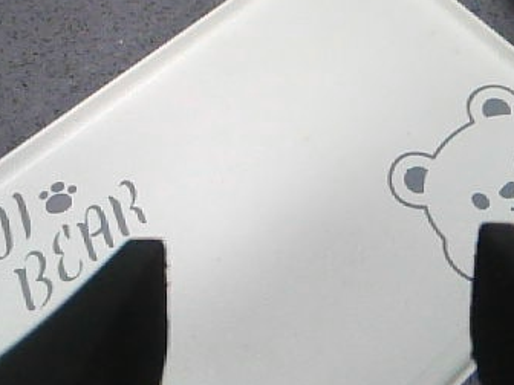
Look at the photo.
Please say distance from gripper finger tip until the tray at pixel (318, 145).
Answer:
Approximately 32.8 cm.
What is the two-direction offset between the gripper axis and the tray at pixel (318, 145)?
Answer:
Right: 0.9 cm; down: 12.3 cm.
